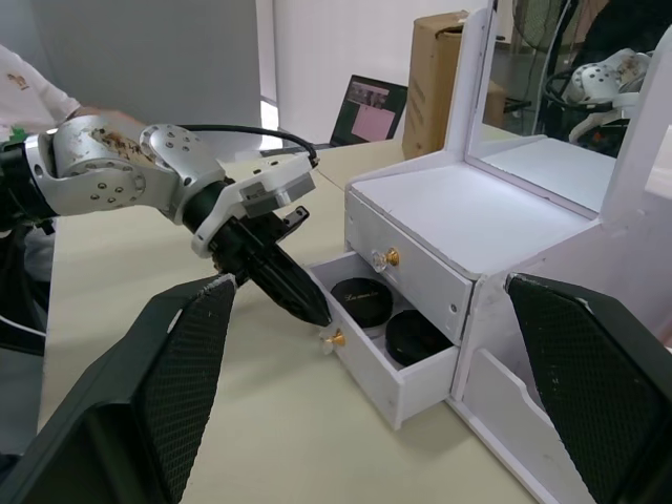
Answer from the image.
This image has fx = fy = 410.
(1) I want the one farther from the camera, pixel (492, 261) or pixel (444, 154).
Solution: I'd go with pixel (444, 154).
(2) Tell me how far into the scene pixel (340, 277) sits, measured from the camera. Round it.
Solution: I'd say 38cm.
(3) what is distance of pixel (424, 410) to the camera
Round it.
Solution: The camera is 30cm from pixel (424, 410).
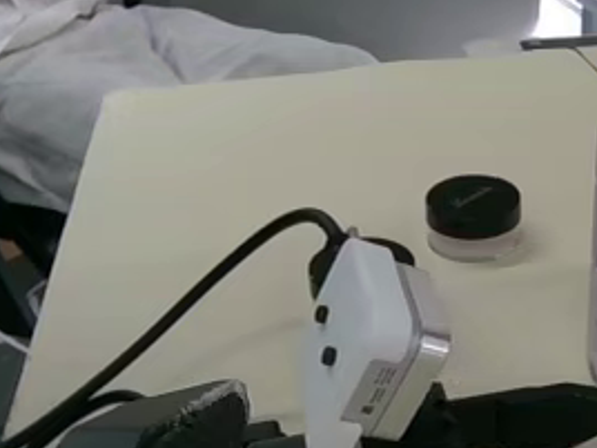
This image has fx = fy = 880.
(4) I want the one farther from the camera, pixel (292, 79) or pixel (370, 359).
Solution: I'd go with pixel (292, 79).
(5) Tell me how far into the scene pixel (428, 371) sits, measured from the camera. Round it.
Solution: I'd say 24cm.
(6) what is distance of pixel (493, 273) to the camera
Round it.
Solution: The camera is 46cm from pixel (493, 273).
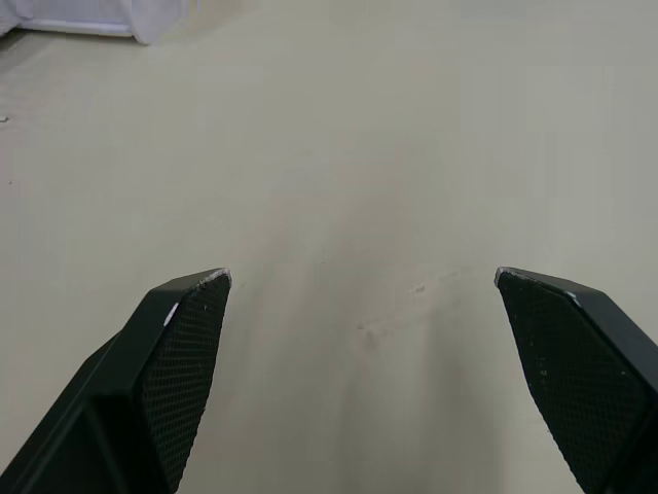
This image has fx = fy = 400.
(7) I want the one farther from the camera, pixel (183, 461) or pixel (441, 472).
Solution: I'd go with pixel (441, 472).
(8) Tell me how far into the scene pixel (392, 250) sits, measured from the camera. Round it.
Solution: I'd say 16cm.
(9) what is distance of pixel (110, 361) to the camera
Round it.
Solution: The camera is 6cm from pixel (110, 361).
